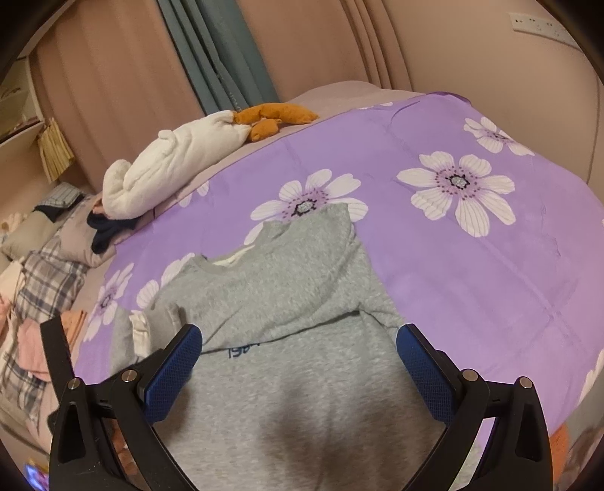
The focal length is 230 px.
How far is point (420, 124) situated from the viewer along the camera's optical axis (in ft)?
1.576

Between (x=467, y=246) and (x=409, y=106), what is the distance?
1.665 ft

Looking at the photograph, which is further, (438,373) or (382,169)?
(382,169)

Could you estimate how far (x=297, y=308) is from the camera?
255 millimetres

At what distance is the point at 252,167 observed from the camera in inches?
22.64

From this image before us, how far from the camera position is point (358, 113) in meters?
0.532

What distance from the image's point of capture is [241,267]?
35.9cm

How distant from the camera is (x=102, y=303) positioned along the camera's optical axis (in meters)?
0.475

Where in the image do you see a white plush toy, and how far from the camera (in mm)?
(169, 166), 559 mm

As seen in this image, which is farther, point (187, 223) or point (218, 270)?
point (187, 223)

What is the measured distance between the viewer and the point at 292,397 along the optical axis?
19.4 cm

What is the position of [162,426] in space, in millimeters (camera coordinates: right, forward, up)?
(-174, 194, -209)

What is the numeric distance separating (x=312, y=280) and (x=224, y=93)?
1.277 meters

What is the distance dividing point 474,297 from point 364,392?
0.154 m

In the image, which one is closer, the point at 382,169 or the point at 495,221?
the point at 495,221

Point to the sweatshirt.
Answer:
(302,301)

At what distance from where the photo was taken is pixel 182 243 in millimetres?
507

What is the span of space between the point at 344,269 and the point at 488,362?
0.194 meters

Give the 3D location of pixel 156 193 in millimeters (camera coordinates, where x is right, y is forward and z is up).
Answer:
(-434, 578, 196)
